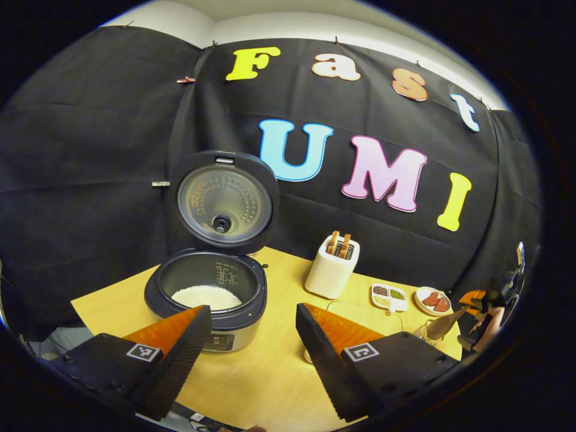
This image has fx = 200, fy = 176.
Query: From where this photo was taken, how far away is pixel (x=410, y=173)? Round it.
Result: 69 cm
Query: Verify: pixel (x=158, y=187) has smaller depth from the camera than pixel (x=123, y=200). True or false?
Result: false
Query: How do pixel (x=258, y=248) and pixel (x=146, y=226) compare, which is closer to the camera?
Result: pixel (x=258, y=248)
Query: Is pixel (x=153, y=193) or is pixel (x=127, y=305) the farther one from the camera?
Result: pixel (x=153, y=193)
Query: How far do you reckon pixel (x=146, y=226) is from pixel (x=410, y=173)? Round it.
Result: 130 cm
